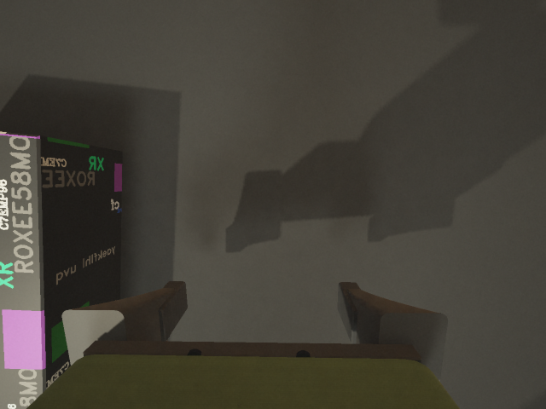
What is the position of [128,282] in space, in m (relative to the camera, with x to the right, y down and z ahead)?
(-0.100, 0.054, 0.156)

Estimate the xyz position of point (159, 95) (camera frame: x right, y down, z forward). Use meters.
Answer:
(-0.072, -0.069, 0.144)

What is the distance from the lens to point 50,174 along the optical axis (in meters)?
0.10

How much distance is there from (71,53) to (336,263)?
218 millimetres

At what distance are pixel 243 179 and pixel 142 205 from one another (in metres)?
0.07

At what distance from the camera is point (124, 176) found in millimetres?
148

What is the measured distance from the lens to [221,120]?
148mm

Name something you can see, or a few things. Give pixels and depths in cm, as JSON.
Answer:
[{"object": "box", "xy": [52, 252], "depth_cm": 10.0}]

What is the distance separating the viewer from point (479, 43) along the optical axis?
153 millimetres

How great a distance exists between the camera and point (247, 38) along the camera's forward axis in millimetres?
143

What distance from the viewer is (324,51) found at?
14.7cm

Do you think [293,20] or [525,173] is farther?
[525,173]

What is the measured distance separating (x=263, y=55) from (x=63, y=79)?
0.12 meters

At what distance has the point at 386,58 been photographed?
150 mm

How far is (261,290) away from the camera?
16.3cm

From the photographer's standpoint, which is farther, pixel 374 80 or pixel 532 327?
pixel 532 327

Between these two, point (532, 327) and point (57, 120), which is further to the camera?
point (532, 327)

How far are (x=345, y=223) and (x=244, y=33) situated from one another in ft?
0.46
